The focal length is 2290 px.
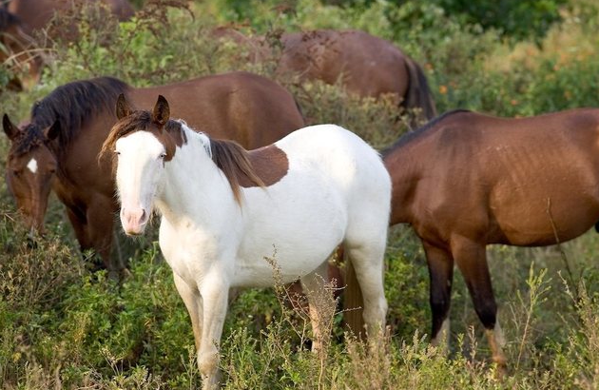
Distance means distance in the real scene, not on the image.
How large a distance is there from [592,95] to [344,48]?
12.9 ft

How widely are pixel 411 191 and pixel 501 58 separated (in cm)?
1511

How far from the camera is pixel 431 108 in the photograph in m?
19.7

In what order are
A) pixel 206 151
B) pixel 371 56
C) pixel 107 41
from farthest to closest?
pixel 371 56 → pixel 107 41 → pixel 206 151

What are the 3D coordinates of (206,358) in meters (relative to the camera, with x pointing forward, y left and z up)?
(11.14, 0.45, -0.79)

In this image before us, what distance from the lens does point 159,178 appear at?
10.4m

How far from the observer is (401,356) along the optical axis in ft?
35.6

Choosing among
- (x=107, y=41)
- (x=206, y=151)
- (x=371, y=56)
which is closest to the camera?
(x=206, y=151)

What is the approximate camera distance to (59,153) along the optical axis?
1329cm

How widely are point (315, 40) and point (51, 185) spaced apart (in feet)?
22.5

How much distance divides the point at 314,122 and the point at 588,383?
7569 millimetres

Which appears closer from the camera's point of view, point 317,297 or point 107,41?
point 317,297

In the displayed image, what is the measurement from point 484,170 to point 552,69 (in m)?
10.9

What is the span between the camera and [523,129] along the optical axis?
13922 millimetres

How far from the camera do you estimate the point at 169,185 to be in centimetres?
1079

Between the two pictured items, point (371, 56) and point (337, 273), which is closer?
point (337, 273)

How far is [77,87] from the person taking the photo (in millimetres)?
13696

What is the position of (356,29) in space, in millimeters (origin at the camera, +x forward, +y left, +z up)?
(22441, -554, 1625)

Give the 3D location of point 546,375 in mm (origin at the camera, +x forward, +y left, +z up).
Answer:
(10733, -1156, -844)

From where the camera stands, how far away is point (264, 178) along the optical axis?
11890mm

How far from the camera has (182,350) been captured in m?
12.4

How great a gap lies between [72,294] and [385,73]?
7824 mm

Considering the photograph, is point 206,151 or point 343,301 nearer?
point 206,151
